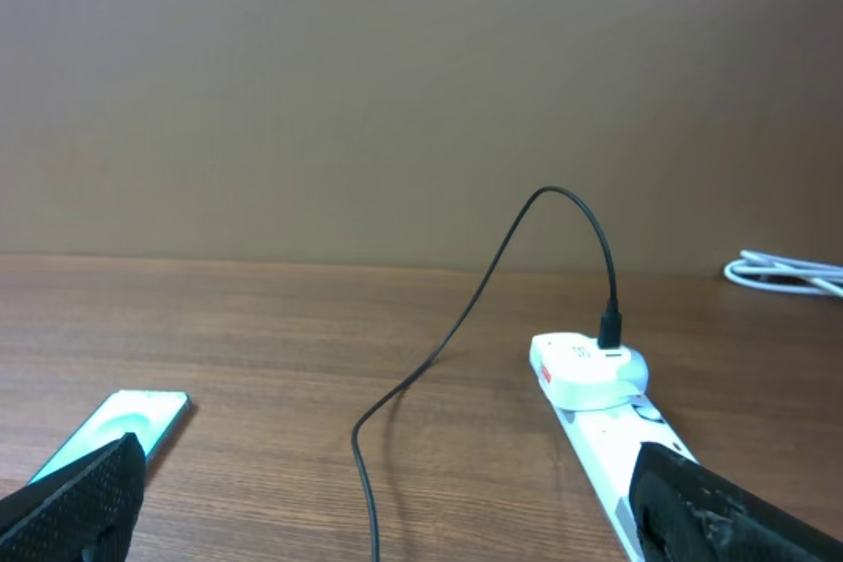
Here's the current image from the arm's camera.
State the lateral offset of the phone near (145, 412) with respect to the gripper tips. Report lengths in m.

0.187 metres to the left.

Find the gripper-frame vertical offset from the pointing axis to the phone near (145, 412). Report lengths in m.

0.181 metres down.

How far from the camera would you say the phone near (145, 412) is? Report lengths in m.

Roughly 0.384 metres.

